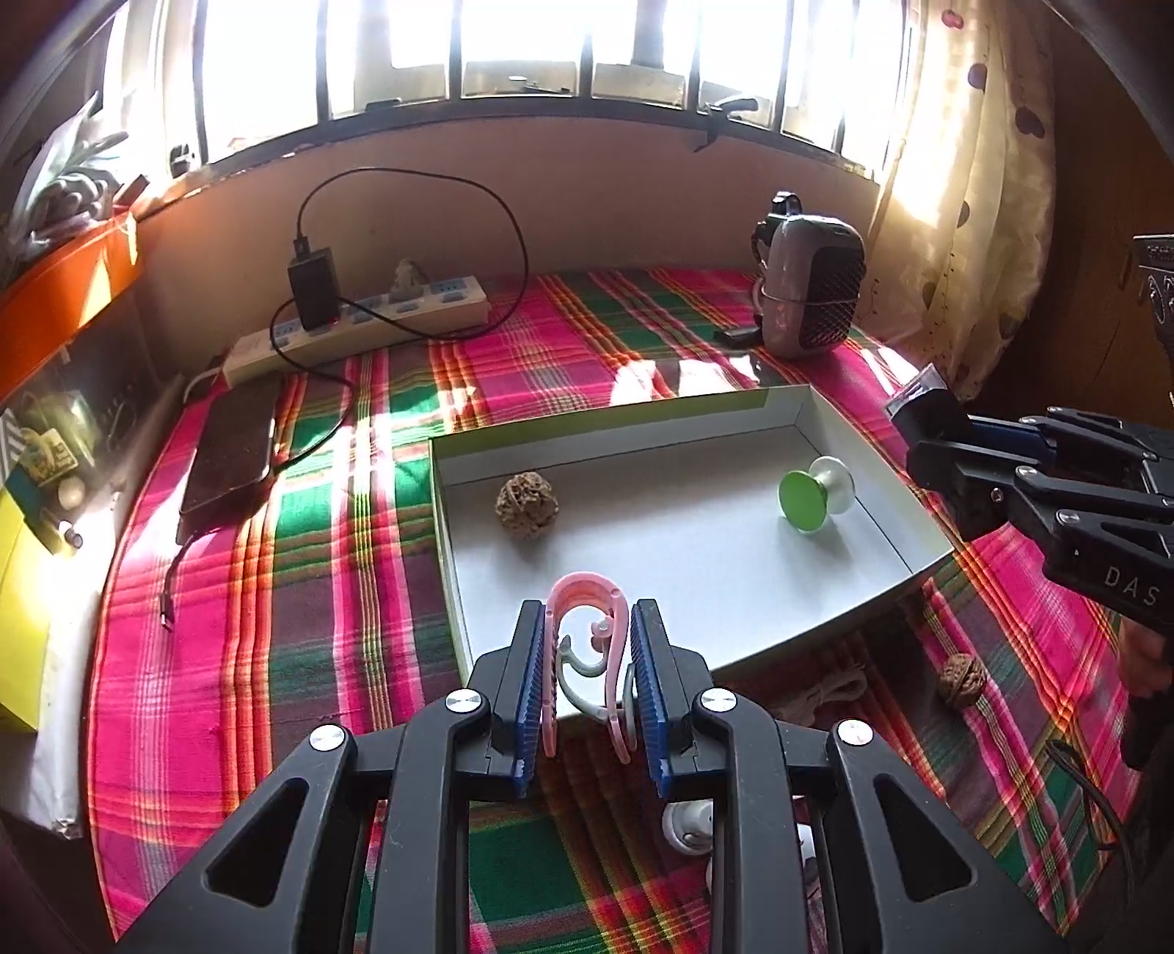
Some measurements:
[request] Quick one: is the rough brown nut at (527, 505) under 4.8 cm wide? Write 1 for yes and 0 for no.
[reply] 1
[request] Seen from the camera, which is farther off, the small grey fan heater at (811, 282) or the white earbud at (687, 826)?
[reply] the small grey fan heater
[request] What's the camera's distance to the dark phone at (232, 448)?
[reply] I'd say 23.9 cm.
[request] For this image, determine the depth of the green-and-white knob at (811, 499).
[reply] I'd say 21.3 cm.
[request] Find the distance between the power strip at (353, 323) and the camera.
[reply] It's about 33.5 cm away.
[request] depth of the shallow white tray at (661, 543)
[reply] Approximately 21.9 cm.
